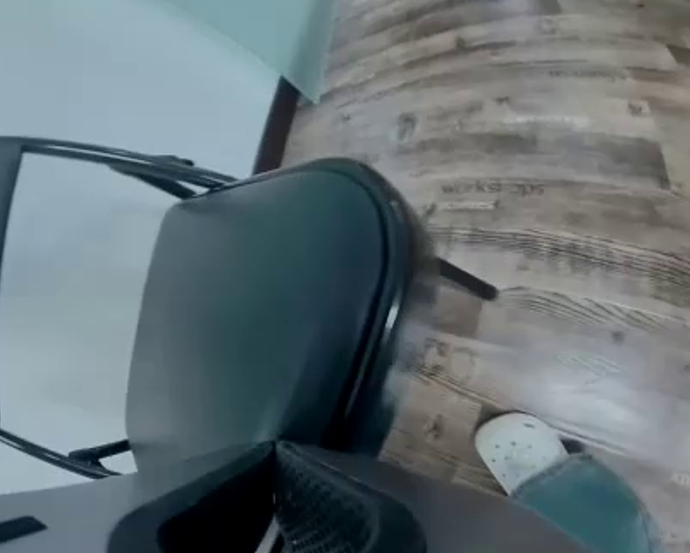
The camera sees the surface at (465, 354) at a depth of 45.5 cm.
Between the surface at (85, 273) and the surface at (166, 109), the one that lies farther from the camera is the surface at (166, 109).
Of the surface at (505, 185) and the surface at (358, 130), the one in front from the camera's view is the surface at (505, 185).
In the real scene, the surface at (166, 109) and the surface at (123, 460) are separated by 103.8 cm, point to point.
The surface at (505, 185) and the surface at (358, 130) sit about 42.7 cm from each other.
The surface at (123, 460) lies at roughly 46.0 cm from the camera.
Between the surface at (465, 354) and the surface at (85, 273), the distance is 82.5 cm.
